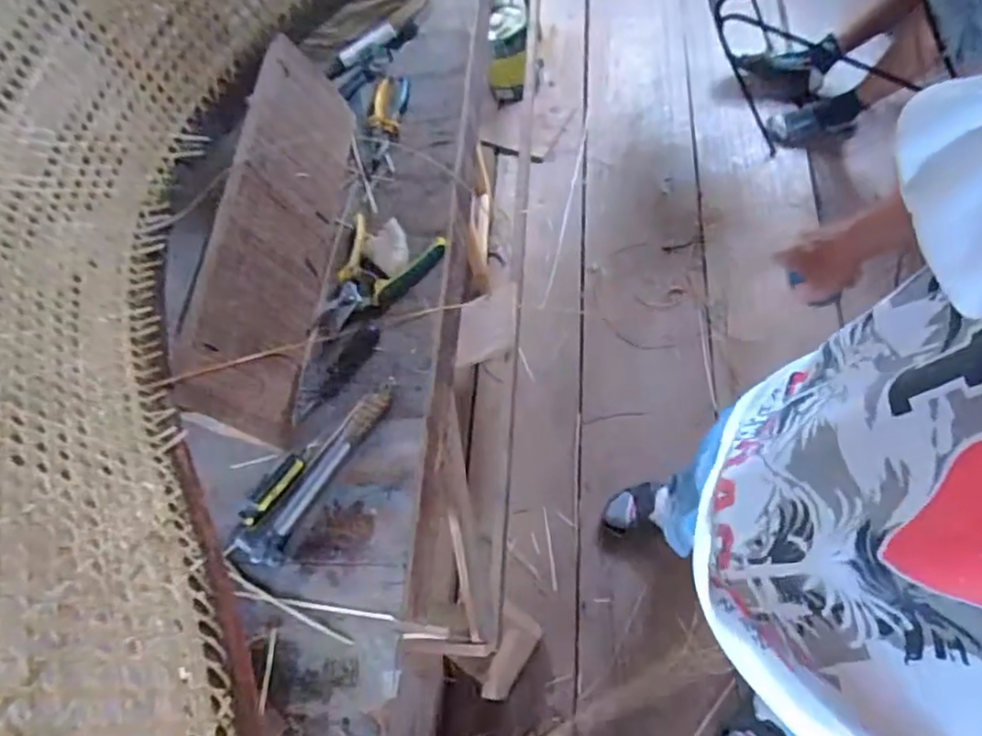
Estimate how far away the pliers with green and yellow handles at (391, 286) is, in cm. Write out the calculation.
Endpoints: (364, 214), (326, 326)
Actual size ≈ 14.9 cm
Size in the image = √((364 − 326)² + (326 − 214)²) = 118 px
Focal length ≈ 640 px
Distance from the camera = focal length × actual size ÷ size in the image = 640 × 14.9 ÷ 118 = 80.8 cm
